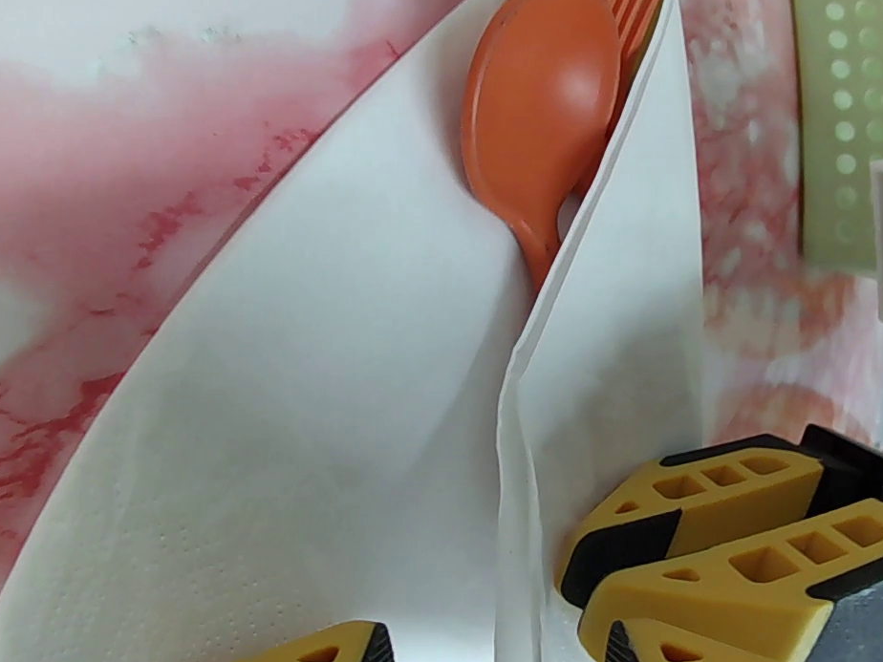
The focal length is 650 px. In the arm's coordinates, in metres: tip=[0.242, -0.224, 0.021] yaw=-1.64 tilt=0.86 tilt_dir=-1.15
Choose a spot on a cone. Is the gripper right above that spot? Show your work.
Cone: pixel (283, 412)
Where the gripper would land: (391, 590)
Offset right in the picture ~ -0.018 m
Offset up in the picture ~ 0.035 m
Picture right, in the arm's axes = (cos(yaw), sin(yaw)) = (cos(-1.64), sin(-1.64)) = (-0.069, -0.998)
Picture up, in the arm's axes = (-sin(yaw), cos(yaw)) = (0.998, -0.069)
Move = offset right * picture right + offset up * picture up = -0.018 * (-0.069, -0.998) + 0.035 * (0.998, -0.069) = (0.036, 0.016) m
Goal = tip + move = (0.242, -0.224) + (0.036, 0.016) = (0.278, -0.208) m
Length of the move = sqrt(0.036**2 + 0.016**2) = 0.039 m
Lined up (within 0.02 m)? 0.039 >= 0.02, so no
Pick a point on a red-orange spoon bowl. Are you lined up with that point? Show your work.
Red-orange spoon bowl: pixel (542, 95)
Where the gripper would land: (391, 590)
Offset right in the picture ~ 0.025 m
Offset up in the picture ~ 0.084 m
Picture right, in the arm's axes = (cos(yaw), sin(yaw)) = (cos(-1.64), sin(-1.64)) = (-0.069, -0.998)
Picture up, in the arm's axes = (-sin(yaw), cos(yaw)) = (0.998, -0.069)
Move = offset right * picture right + offset up * picture up = 0.025 * (-0.069, -0.998) + 0.084 * (0.998, -0.069) = (0.082, -0.031) m
Goal = tip + move = (0.242, -0.224) + (0.082, -0.031) = (0.324, -0.255) m
Length of the move = sqrt(0.082**2 + (-0.031)**2) = 0.088 m
Lined up (within 0.02 m)? 0.088 >= 0.02, so no
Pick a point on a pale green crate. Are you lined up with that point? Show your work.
Pale green crate: pixel (867, 29)
Where the gripper would land: (391, 590)
Offset right in the picture ~ 0.227 m
Offset up in the picture ~ 0.167 m
Picture right, in the arm's axes = (cos(yaw), sin(yaw)) = (cos(-1.64), sin(-1.64)) = (-0.069, -0.998)
Picture up, in the arm's axes = (-sin(yaw), cos(yaw)) = (0.998, -0.069)
Move = offset right * picture right + offset up * picture up = 0.227 * (-0.069, -0.998) + 0.167 * (0.998, -0.069) = (0.151, -0.238) m
Goal = tip + move = (0.242, -0.224) + (0.151, -0.238) = (0.393, -0.462) m
Length of the move = sqrt(0.151**2 + (-0.238)**2) = 0.282 m
Lined up (within 0.02 m)? 0.282 >= 0.02, so no
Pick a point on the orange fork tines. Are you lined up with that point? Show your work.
Orange fork tines: pixel (633, 10)
Where the gripper would land: (391, 590)
Offset right in the picture ~ 0.050 m
Offset up in the picture ~ 0.109 m
Picture right, in the arm's axes = (cos(yaw), sin(yaw)) = (cos(-1.64), sin(-1.64)) = (-0.069, -0.998)
Picture up, in the arm's axes = (-sin(yaw), cos(yaw)) = (0.998, -0.069)
Move = offset right * picture right + offset up * picture up = 0.050 * (-0.069, -0.998) + 0.109 * (0.998, -0.069) = (0.105, -0.057) m
Goal = tip + move = (0.242, -0.224) + (0.105, -0.057) = (0.347, -0.281) m
Length of the move = sqrt(0.105**2 + (-0.057)**2) = 0.119 m
Lined up (within 0.02 m)? 0.119 >= 0.02, so no
